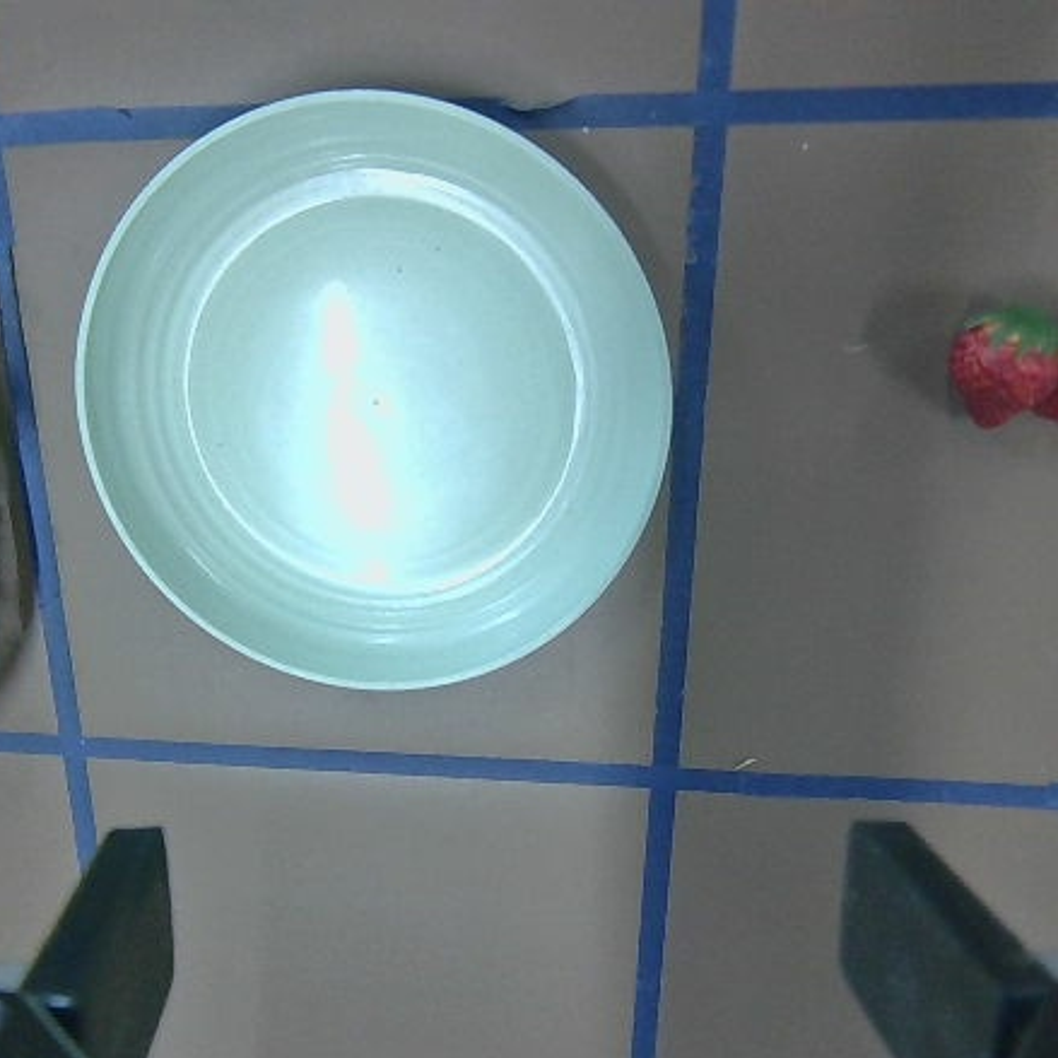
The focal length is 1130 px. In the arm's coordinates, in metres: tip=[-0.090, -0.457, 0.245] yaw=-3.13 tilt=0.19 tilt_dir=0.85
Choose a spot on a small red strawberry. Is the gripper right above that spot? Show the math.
Small red strawberry: at (1008, 355)
Where the gripper would land: (560, 452)
Gap right in the picture ~ 0.131 m
Gap up in the picture ~ 0.036 m
Picture right, in the arm's axes = (cos(yaw), sin(yaw)) = (cos(-3.13), sin(-3.13)) = (-1.000, -0.012)
Picture up, in the arm's axes = (-sin(yaw), cos(yaw)) = (0.012, -1.000)
Move = gap right * picture right + gap up * picture up = 0.131 * (-1.000, -0.012) + 0.036 * (0.012, -1.000) = (-0.131, -0.038) m
Target = tip + move = (-0.090, -0.457) + (-0.131, -0.038) = (-0.221, -0.495) m
Length of the move = sqrt((-0.131)**2 + (-0.038)**2) = 0.136 m
Lined up (within 0.02 m)? 0.136 >= 0.02, so no
